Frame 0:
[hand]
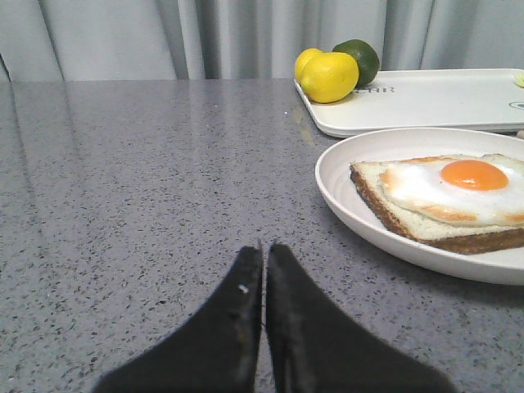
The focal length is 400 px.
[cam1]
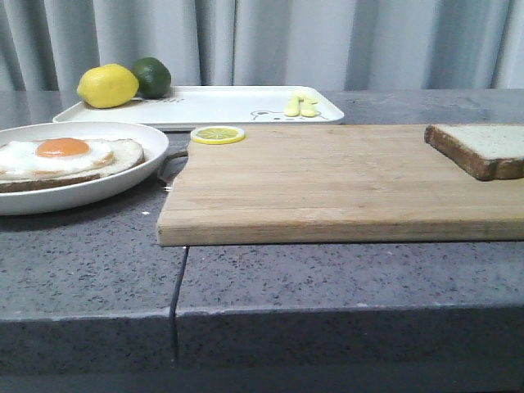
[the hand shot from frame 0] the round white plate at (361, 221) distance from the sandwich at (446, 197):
6.7 cm
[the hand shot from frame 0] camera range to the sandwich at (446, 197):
25.0 cm
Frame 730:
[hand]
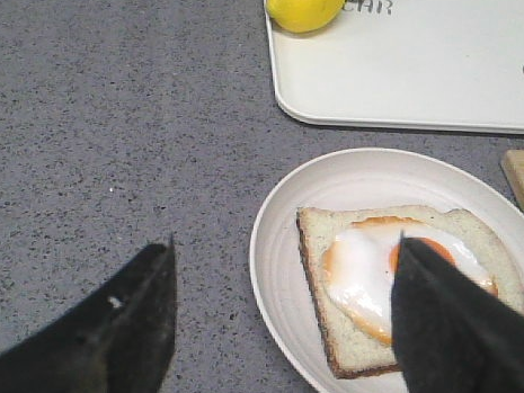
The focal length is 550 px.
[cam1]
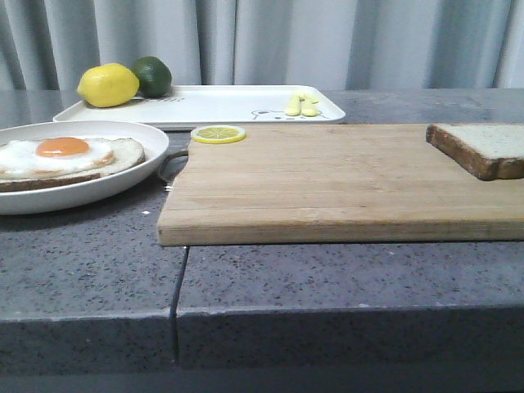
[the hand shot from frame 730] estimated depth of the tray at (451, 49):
54.2 cm
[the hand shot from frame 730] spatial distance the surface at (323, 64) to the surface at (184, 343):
28.6 cm
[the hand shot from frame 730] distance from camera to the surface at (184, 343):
31.8 cm
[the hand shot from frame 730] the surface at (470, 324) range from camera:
8.4 cm
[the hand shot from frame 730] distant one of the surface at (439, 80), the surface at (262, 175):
The surface at (439, 80)
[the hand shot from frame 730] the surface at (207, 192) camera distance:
38.8 cm
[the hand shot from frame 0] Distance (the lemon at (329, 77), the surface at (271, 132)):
12.0 cm
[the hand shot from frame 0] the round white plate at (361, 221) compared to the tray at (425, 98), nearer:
The round white plate
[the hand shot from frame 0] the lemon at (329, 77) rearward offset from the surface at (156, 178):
15.7 cm
